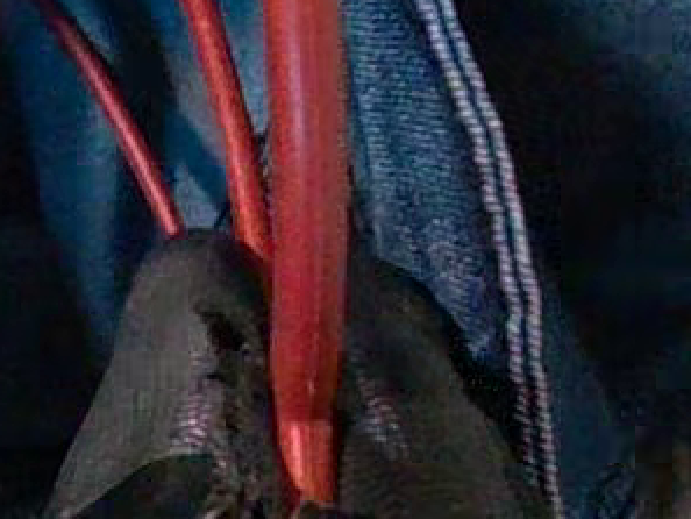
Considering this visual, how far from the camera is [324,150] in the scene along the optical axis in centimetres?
5.5

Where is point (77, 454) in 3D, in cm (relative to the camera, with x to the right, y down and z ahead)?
(-1.9, 1.4, 6.7)

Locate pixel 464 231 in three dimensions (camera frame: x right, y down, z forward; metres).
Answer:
(0.010, -0.003, 0.087)

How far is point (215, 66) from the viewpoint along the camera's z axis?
9.2 cm

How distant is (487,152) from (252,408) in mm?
33

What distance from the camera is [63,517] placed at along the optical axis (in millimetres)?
63

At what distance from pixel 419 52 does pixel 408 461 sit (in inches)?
1.46

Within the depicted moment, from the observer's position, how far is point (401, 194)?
0.091m

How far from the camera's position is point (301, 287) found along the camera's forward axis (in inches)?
2.35

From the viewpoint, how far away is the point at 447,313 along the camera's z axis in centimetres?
8.6

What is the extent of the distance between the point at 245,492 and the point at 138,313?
0.022 m

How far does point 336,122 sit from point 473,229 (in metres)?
0.034

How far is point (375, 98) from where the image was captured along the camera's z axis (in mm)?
90

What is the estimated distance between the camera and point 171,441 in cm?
6.1

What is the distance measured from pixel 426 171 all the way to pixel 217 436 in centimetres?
3.7

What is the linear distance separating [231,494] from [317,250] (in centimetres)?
1.6

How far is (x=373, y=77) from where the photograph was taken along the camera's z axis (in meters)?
0.089

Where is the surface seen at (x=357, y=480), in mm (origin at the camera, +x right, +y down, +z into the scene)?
(1, 15, 65)
